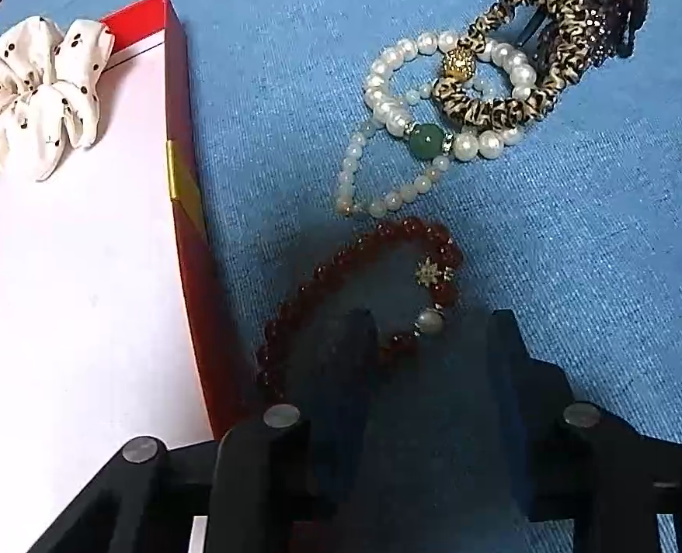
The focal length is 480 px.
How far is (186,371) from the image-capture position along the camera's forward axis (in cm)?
14.8

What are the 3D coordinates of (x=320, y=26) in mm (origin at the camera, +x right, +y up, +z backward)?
(-14, 118, -207)

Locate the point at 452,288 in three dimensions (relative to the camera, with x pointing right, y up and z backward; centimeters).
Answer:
(3.3, -0.4, -14.1)

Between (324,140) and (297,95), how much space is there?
1.18 inches

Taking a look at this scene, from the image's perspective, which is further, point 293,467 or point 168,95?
point 168,95

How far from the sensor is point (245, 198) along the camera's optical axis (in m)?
0.174

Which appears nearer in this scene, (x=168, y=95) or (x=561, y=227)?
(x=561, y=227)

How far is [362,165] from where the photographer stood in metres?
0.167

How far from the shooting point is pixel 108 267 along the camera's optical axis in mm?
170

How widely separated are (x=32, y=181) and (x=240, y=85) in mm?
119

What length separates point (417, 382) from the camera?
0.134 metres

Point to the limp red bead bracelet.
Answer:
(358,295)

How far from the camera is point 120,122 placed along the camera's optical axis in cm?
20.2

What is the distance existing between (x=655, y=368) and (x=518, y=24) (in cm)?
15.6

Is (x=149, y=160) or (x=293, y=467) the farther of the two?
(x=149, y=160)

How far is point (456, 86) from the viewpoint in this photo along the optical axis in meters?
0.157

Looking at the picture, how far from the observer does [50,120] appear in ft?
0.585

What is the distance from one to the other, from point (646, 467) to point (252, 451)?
2.51 inches
